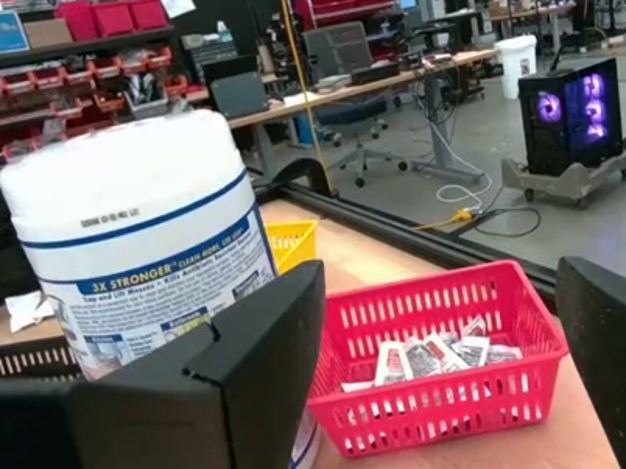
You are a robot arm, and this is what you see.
[request] How far does the hand have to reach forward to get level with the red tray at (382,419) (millimetres)? Number only.
[reply] 141
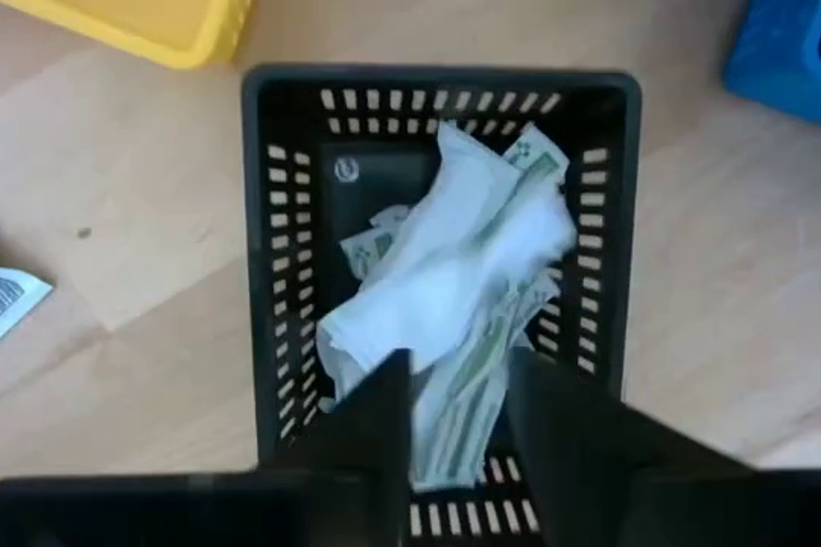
[request] How far does the hand have to reach forward to get level with the yellow tray at (183,32) (millimetres)? Number only.
[reply] 50
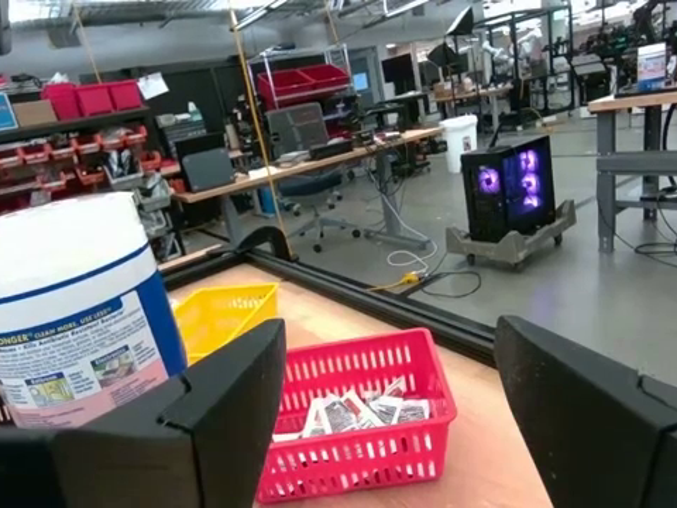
[request] How far does the hand have to reach forward to get level with the red tray at (353,460) (millimetres)? Number only.
[reply] 141
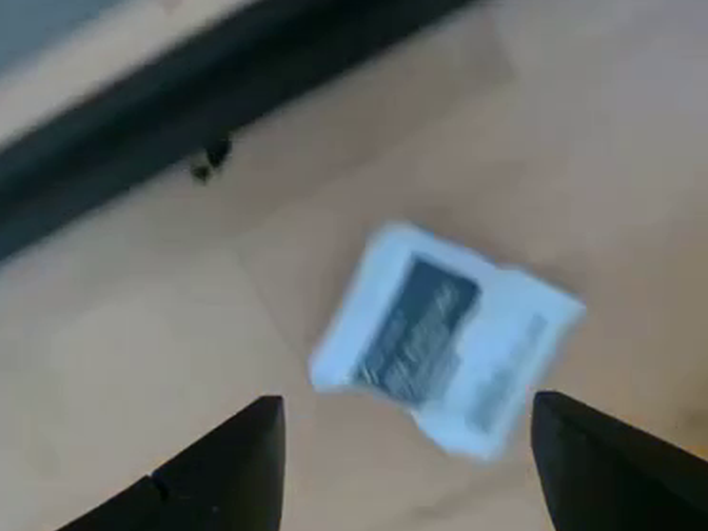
[request] How far does the hand have to reach forward to get level with the small white packet at (442,339) (millimetres)? Number only.
[reply] 43
